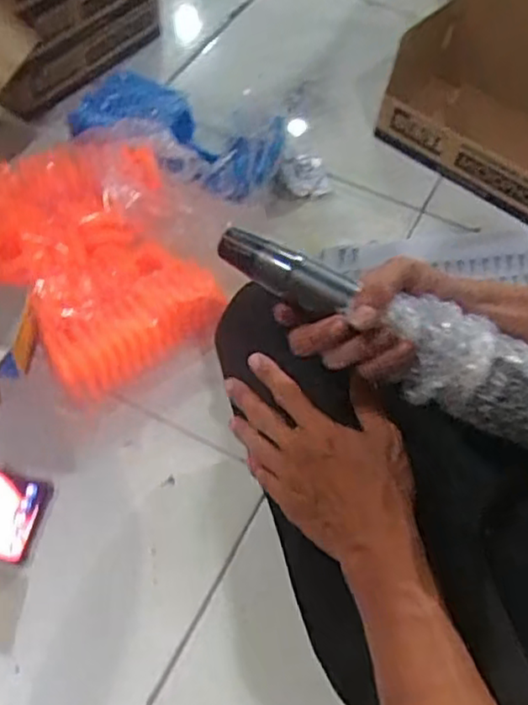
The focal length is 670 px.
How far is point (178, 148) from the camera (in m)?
0.794
